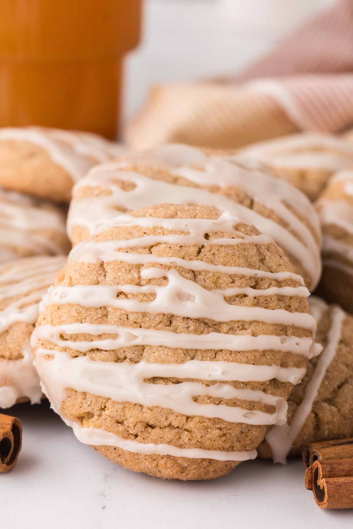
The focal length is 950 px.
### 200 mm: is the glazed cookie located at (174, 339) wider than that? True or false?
False

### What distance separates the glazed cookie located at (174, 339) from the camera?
It's roughly 241 mm from the lens.

